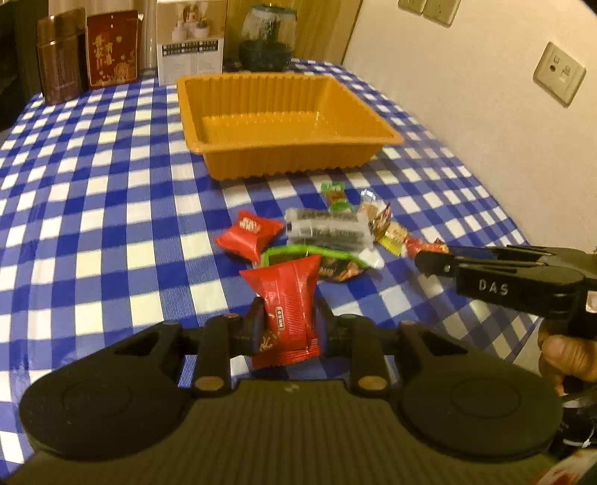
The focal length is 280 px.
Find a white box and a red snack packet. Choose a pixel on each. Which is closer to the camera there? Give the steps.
White box: pixel (189, 29), depth ≈ 38.5 cm
Red snack packet: pixel (287, 285), depth ≈ 15.1 cm
Compare the depths: 15.1 < 38.5
Closer: red snack packet
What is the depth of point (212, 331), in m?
0.088
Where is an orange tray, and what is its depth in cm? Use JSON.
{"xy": [264, 123], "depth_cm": 41.1}
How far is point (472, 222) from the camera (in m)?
0.365
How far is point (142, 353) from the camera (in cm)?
7.3
